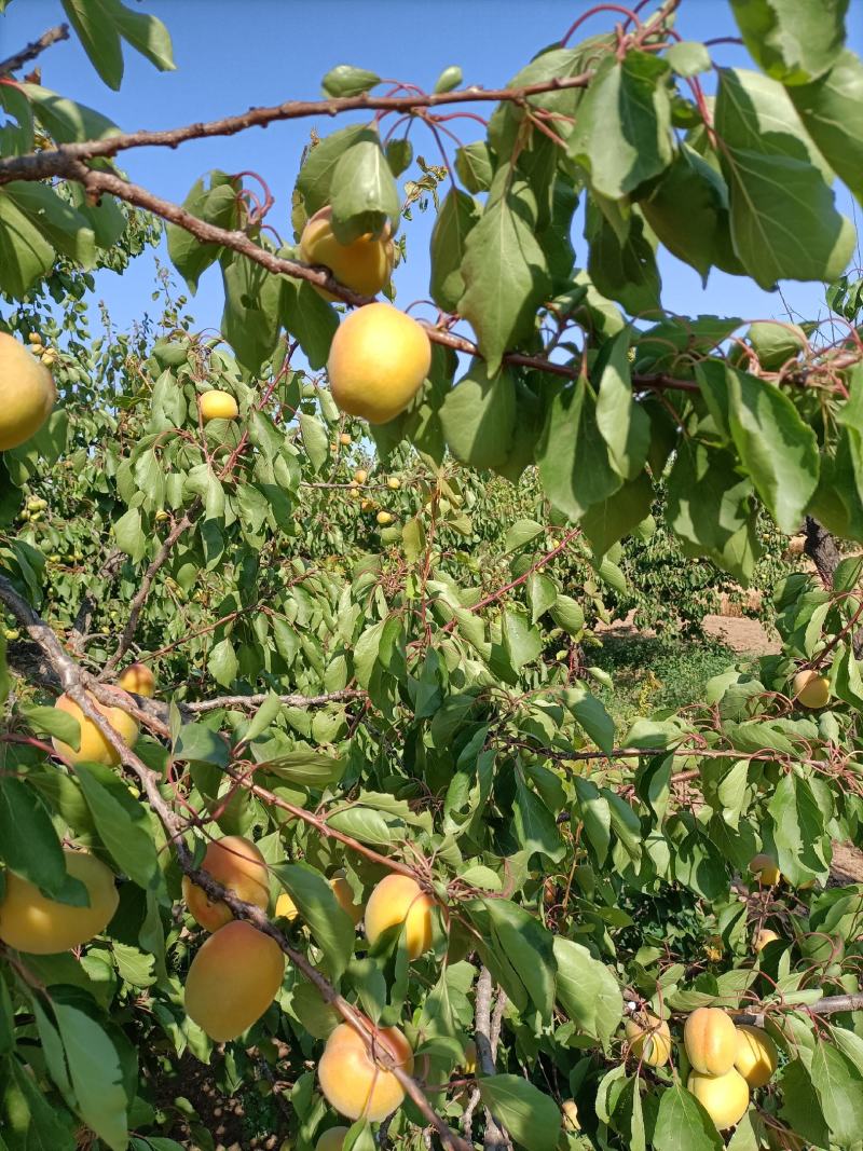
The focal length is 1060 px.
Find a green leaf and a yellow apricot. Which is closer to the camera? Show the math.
Green leaf: pixel (502, 276), depth ≈ 43.5 cm
Yellow apricot: pixel (233, 980), depth ≈ 49.3 cm
Comparison: 43.5 < 49.3
Answer: green leaf
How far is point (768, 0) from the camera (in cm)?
33.4
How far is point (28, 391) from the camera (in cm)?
46.9
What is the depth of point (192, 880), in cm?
50.3
